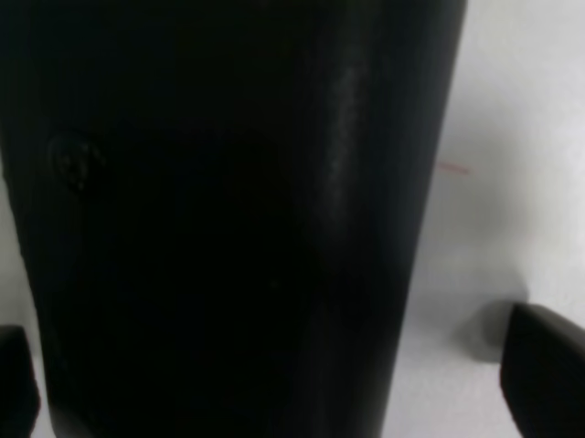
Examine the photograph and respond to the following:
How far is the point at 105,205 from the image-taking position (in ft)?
0.277

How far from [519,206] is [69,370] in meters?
0.093

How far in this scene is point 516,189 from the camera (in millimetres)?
116

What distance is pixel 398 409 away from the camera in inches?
5.55

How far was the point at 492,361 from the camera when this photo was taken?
13.4cm

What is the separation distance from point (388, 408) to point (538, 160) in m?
0.070

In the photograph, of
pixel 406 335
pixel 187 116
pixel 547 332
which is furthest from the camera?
pixel 406 335

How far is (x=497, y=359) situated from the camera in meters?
0.134

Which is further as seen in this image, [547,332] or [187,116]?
[547,332]

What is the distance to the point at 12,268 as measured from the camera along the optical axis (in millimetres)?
125

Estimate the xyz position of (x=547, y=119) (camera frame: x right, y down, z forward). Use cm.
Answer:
(4.8, -2.2, 11.0)

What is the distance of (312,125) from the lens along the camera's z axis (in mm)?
74

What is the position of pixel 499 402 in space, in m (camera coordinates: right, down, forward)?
(0.050, 0.043, 0.140)

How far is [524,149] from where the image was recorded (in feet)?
0.368

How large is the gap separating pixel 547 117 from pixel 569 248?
0.030 meters

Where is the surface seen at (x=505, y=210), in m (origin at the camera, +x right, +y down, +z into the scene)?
(0.043, -0.004, 0.118)

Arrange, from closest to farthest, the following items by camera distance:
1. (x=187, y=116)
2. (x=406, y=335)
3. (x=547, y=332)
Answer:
(x=187, y=116) → (x=547, y=332) → (x=406, y=335)

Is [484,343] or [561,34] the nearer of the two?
[561,34]

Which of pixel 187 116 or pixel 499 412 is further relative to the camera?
pixel 499 412

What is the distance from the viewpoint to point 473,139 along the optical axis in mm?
111

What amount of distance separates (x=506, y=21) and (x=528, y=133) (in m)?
0.022

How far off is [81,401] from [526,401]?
0.083 m
